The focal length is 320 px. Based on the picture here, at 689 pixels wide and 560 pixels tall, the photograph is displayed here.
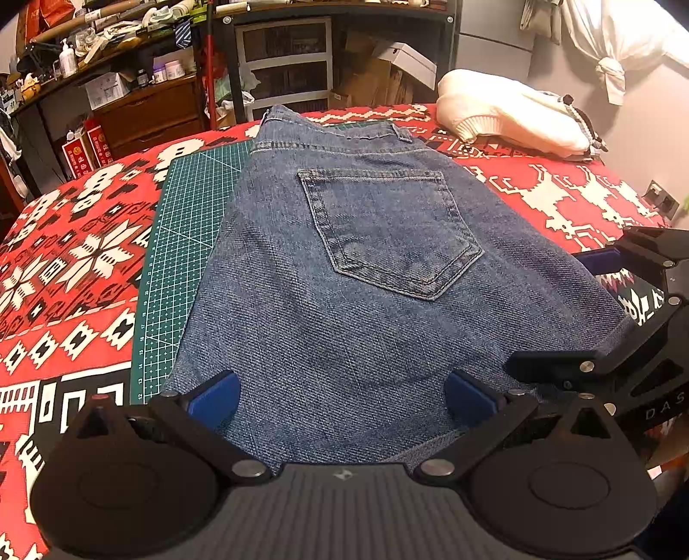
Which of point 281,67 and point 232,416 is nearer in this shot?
point 232,416

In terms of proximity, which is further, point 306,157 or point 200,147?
point 200,147

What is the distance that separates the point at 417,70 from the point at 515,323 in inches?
56.37

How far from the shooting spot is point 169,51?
2.957ft

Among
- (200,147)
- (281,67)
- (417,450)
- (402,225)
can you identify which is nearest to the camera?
(417,450)

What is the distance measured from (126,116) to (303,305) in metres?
1.459

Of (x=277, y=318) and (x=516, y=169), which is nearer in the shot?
(x=277, y=318)

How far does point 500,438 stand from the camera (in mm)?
68

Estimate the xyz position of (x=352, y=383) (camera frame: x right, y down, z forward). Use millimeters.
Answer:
(4, 40, 150)

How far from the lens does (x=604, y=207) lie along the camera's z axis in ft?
0.925

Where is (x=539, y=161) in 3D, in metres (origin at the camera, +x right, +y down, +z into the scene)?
(0.263, -0.186, 0.343)

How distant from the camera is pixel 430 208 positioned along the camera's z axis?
225mm

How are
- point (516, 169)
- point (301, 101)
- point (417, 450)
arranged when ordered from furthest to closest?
point (301, 101)
point (516, 169)
point (417, 450)

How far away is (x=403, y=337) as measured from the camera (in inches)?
6.40

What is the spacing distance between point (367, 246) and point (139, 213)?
240 millimetres

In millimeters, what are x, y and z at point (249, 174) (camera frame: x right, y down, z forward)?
(-74, -97, 228)

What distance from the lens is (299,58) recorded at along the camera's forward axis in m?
1.215

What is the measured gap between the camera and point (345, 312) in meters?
0.171

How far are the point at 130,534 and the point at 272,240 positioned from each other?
0.180 meters

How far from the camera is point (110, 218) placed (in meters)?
0.267

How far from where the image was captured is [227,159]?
1.070 ft

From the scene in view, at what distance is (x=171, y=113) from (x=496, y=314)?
1.452 metres

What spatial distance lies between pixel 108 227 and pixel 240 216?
17.9 centimetres
